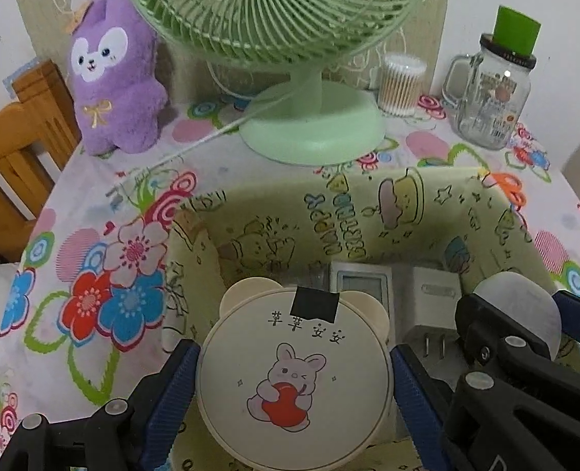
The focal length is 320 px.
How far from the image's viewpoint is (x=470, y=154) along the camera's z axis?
0.332 metres

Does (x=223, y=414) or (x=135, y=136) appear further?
(x=135, y=136)

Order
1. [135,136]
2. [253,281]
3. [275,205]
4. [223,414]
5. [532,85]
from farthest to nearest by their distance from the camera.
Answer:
[532,85] → [135,136] → [275,205] → [253,281] → [223,414]

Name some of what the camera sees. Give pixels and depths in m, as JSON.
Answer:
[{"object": "white charger plug", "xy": [433, 308], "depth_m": 0.186}, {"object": "round cream case", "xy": [294, 380], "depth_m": 0.103}]

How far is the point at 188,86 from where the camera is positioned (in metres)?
0.406

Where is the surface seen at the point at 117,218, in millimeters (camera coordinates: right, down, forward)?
(-180, -20, 293)

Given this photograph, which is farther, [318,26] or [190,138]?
[190,138]

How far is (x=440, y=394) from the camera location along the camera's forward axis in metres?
0.075

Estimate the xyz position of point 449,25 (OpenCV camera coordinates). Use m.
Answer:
(0.226, -0.310, 0.336)

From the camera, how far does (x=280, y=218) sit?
180 millimetres

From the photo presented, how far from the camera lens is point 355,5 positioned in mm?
161

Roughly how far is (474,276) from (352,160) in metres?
0.182

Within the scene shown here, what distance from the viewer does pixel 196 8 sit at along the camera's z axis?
0.166 m

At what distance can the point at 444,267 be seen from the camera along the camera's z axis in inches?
8.81

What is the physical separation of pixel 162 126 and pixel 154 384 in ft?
1.280

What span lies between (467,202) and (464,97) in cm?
22.4

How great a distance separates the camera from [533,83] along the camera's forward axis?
0.390 meters

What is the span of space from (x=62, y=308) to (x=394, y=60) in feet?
1.503
